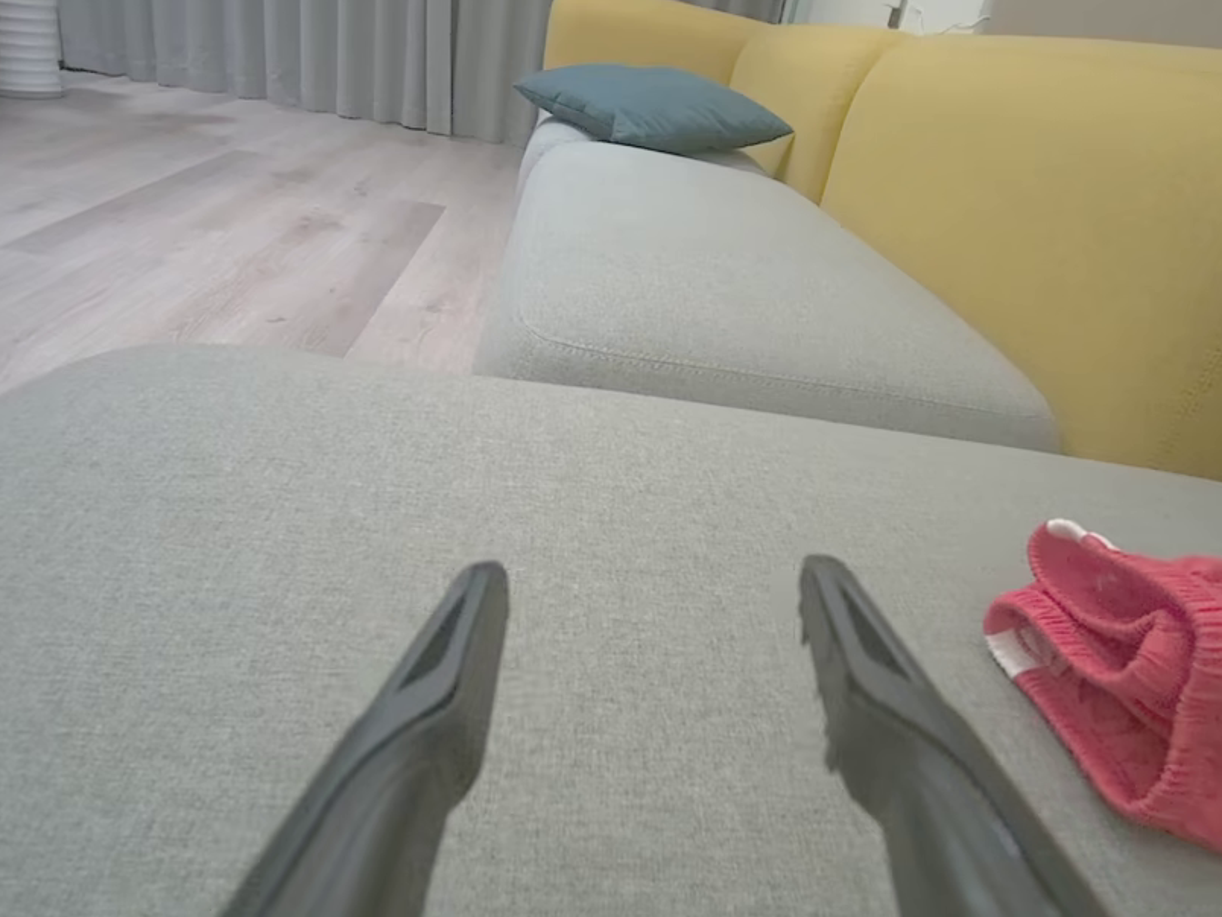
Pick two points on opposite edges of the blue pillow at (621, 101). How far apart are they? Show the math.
Real span: about 65.0 cm
Edges: (516, 84), (791, 130)
Span in pixels = sqrt((791 - 516)^2 + (130 - 84)^2) = 279 px
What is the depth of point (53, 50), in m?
2.48
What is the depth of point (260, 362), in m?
0.42
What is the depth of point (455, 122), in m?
3.34
